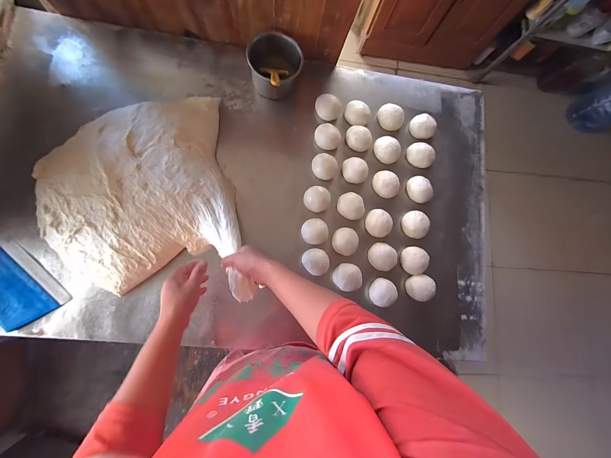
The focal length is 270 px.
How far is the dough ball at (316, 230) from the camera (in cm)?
67.0
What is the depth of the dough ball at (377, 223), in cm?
70.3
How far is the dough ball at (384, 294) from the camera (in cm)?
66.9
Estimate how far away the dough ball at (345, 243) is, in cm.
68.1
